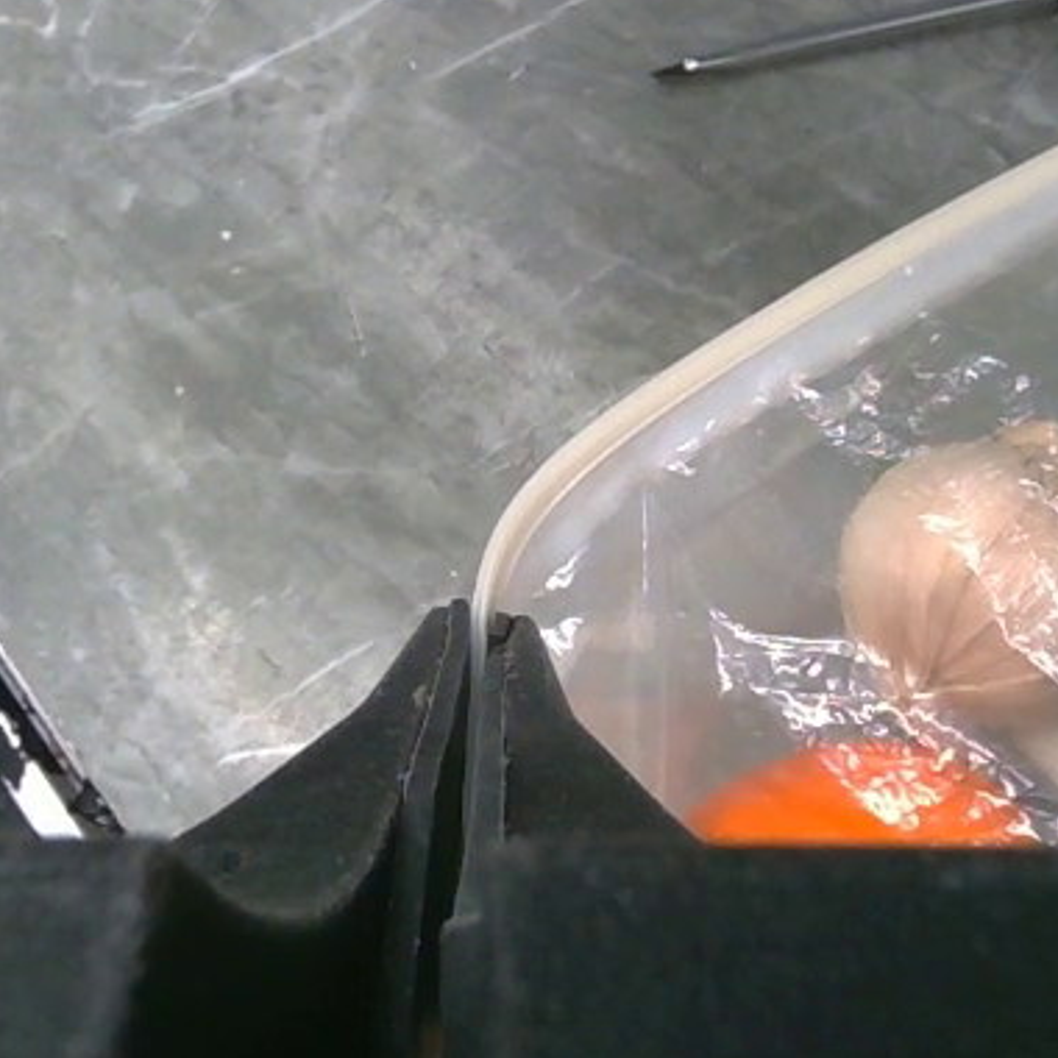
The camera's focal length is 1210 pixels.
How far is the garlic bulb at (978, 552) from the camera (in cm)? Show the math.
True size: about 4.7 cm
Edges: (948, 447), (1030, 731)
Size in pixels = sqrt((1030 - 948)^2 + (731 - 447)^2) = 296 px
Distance from the camera = focal length * true size / size in pixels = 1210 * 4.7 / 296 = 19.2 cm
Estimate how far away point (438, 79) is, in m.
0.324
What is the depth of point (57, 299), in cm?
33.7
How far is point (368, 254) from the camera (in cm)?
31.8
